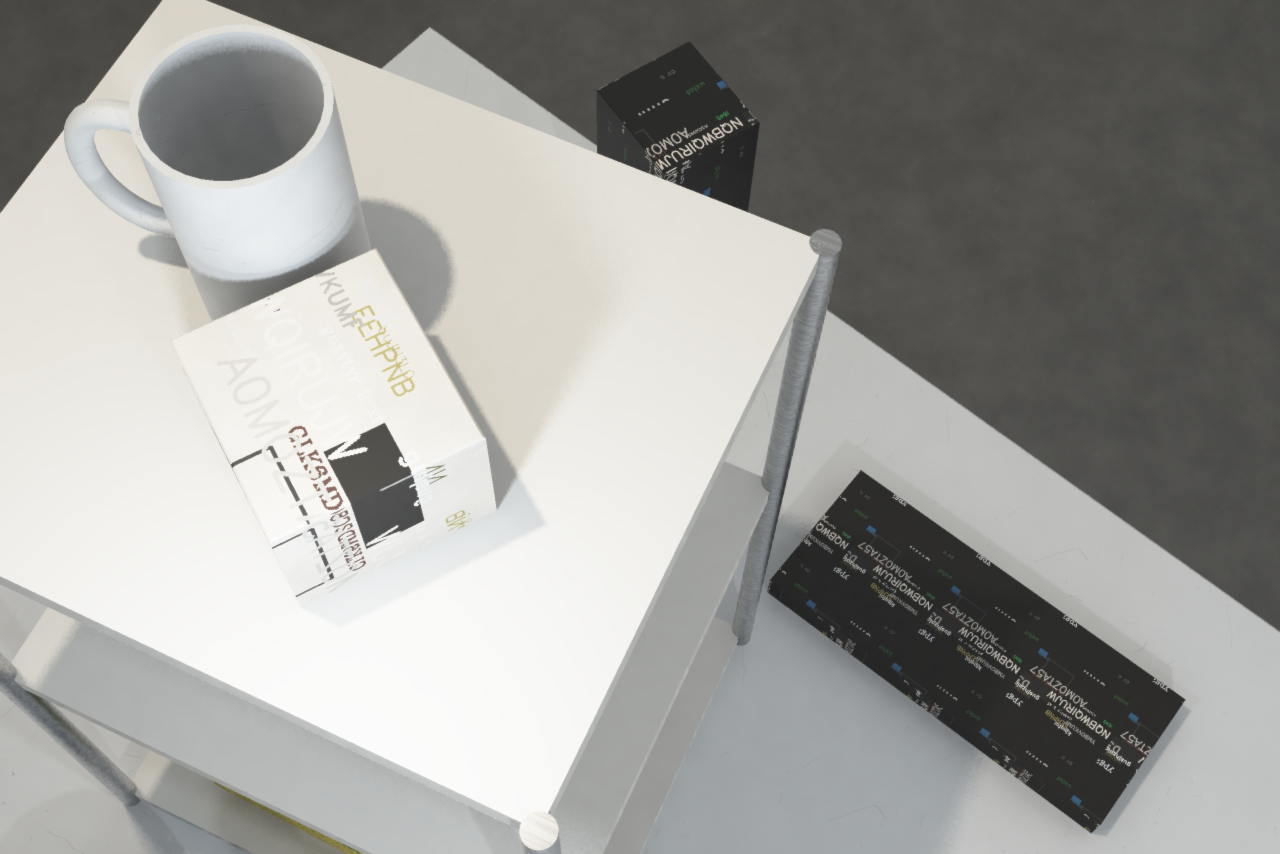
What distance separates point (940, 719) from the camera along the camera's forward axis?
3.372ft

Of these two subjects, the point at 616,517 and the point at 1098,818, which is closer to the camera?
the point at 616,517

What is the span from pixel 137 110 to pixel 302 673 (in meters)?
0.193

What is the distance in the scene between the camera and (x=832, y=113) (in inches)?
79.08

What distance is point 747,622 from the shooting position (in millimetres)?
1012

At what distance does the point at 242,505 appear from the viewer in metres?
0.588

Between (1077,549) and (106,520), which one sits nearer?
(106,520)

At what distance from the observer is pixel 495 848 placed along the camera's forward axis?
75.7 cm

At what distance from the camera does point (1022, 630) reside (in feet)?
3.393

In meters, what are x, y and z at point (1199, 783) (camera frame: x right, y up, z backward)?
(0.343, -0.219, -1.016)

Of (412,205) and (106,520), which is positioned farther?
(412,205)

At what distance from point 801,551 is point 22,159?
1291mm

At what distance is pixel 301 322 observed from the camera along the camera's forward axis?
55.3cm

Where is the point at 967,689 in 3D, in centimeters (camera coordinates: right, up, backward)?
(20.1, -16.1, -101.7)

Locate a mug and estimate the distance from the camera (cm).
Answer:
(233, 133), 59.1 cm

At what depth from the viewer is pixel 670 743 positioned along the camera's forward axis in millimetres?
1008

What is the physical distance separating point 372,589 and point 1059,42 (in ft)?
5.567

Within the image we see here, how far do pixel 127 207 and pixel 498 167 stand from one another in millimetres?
142
